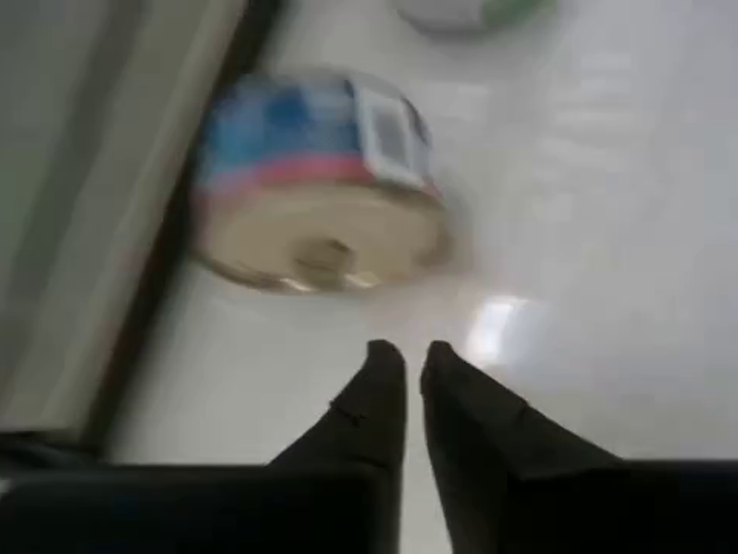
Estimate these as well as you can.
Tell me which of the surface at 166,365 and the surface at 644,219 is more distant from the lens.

surface at 166,365

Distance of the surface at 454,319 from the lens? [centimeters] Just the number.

19.4

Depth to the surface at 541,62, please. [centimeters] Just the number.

20.1

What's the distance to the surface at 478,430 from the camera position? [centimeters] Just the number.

6.6

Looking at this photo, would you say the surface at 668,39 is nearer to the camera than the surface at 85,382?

Yes

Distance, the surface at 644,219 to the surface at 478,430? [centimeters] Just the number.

14.6

